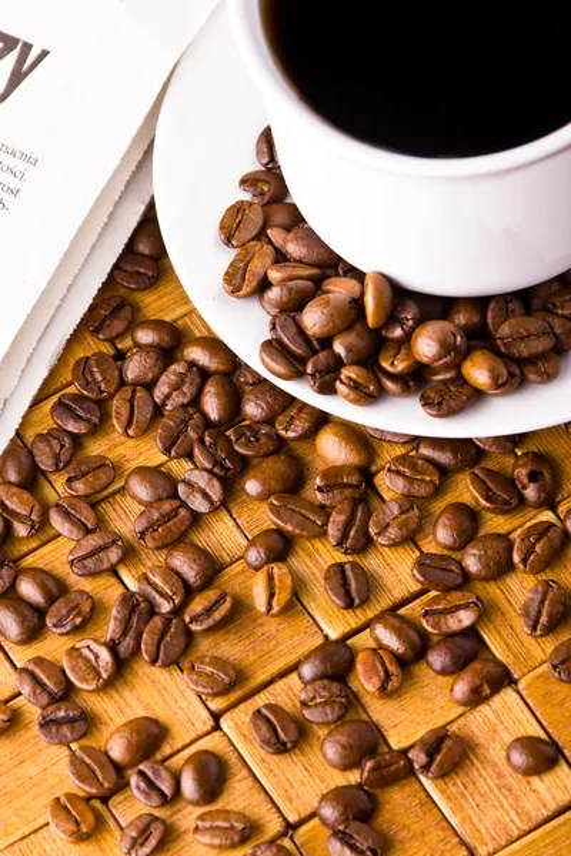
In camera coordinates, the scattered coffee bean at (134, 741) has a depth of 31 cm.
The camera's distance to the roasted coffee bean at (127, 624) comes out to 32 cm.
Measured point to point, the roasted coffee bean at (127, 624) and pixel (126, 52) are 11 cm apart.
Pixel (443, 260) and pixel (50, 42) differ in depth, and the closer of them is pixel (443, 260).
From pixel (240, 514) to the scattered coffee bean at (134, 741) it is 4 cm.
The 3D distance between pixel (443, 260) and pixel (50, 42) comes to 10 cm.
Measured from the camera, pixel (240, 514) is 33 cm away.
